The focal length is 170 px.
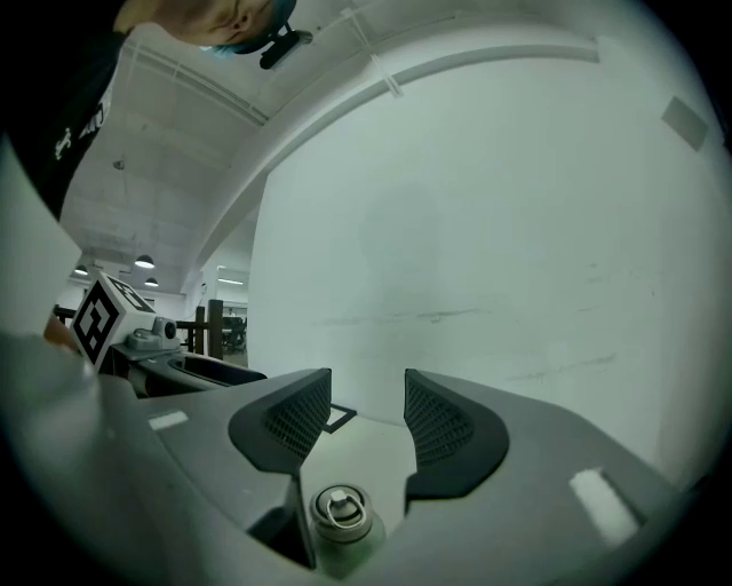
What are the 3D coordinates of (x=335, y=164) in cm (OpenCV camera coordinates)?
(-12.9, -51.8, 61.7)

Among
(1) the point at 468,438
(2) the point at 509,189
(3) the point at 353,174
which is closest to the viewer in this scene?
(1) the point at 468,438

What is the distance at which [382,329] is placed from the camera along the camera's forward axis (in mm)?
425

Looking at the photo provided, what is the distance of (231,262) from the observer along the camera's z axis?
3554 mm

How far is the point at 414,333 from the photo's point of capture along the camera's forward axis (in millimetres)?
382

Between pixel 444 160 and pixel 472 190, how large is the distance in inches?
5.16

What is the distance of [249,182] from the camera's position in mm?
1074

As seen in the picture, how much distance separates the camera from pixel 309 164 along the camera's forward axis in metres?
0.726

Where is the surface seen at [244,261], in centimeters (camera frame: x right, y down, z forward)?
(-303.1, -69.1, 371.6)

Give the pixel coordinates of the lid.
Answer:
(341, 512)

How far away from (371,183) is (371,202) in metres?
0.073

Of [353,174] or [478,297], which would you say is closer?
[478,297]

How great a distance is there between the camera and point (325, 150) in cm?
67.9

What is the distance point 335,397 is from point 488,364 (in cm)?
42.8

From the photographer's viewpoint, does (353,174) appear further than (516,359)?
Yes

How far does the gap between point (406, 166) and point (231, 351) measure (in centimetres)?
567.8

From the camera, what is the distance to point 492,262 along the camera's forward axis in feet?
1.029

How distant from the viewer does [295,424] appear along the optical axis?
0.220ft
